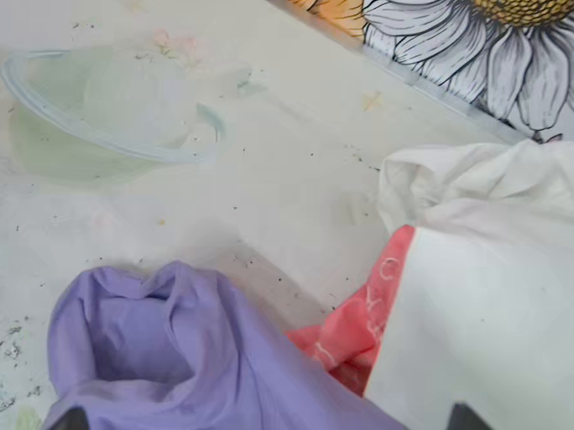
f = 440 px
pixel column 299, row 86 camera distance:
500 millimeters
pixel column 294, row 97 camera distance:
491 millimeters
the cloth at column 229, row 429 camera distance:
267 millimeters
pixel column 389, row 145 camera distance:
470 millimeters
pixel column 398, row 24 camera distance:
521 millimeters
pixel column 0, row 123 camera distance:
443 millimeters
depth to pixel column 366, row 325:
345 millimeters
pixel column 86, row 10 z distance from camera:
531 millimeters
